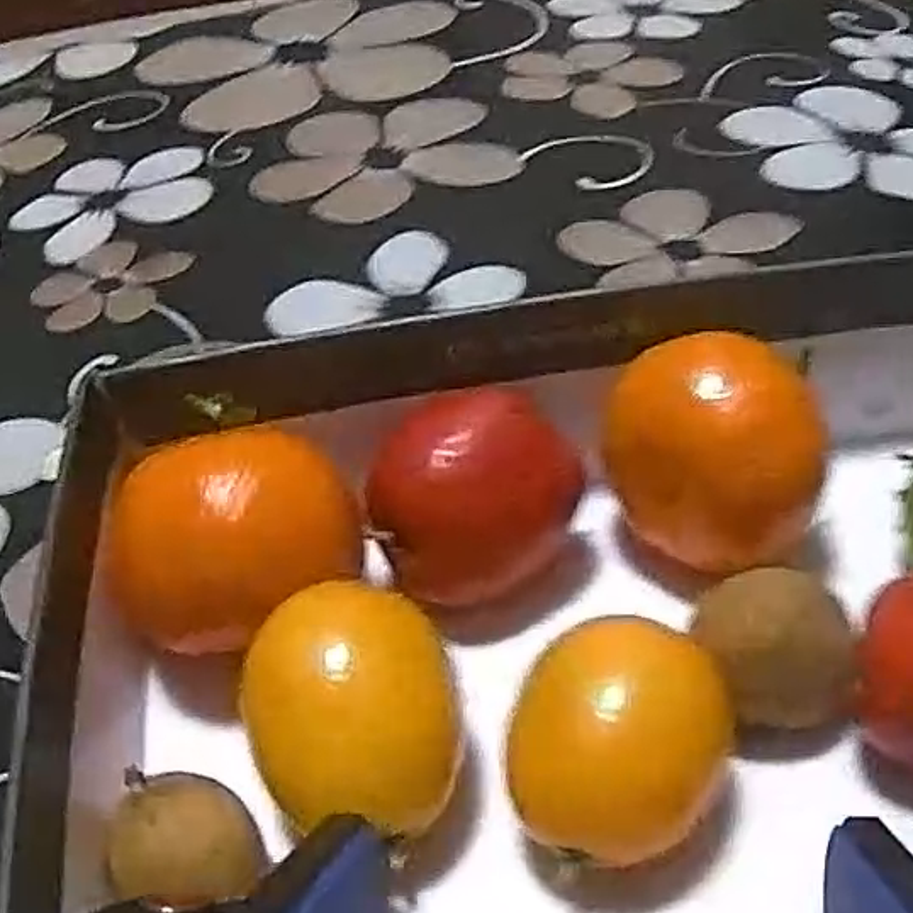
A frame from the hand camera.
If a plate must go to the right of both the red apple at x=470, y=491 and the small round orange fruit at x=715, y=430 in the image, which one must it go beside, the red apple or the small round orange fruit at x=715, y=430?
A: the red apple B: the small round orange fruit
B: the small round orange fruit
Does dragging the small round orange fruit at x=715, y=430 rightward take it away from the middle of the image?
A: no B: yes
B: yes
